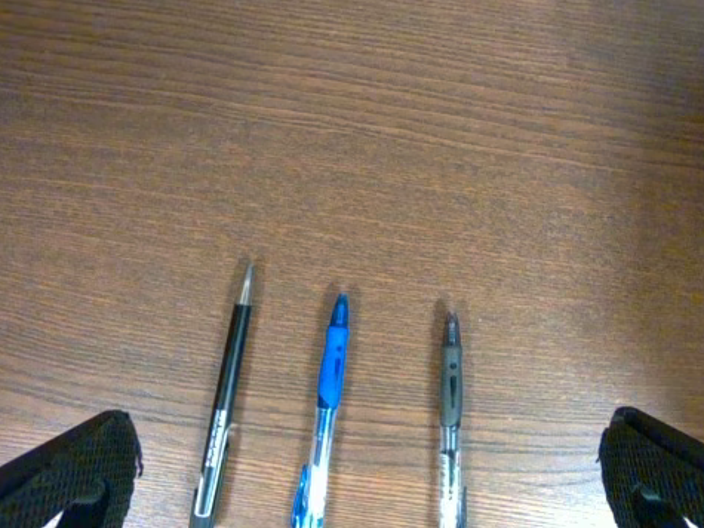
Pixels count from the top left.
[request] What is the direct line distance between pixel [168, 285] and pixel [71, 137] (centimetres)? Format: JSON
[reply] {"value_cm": 9.7}
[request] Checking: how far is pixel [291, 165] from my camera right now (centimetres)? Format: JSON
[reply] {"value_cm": 25.9}
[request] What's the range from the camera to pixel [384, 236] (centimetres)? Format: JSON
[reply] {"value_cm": 25.4}
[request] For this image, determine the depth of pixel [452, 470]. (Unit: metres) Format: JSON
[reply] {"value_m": 0.242}
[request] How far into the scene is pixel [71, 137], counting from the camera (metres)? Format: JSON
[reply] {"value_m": 0.267}
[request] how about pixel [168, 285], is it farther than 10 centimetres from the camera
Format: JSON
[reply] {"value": true}
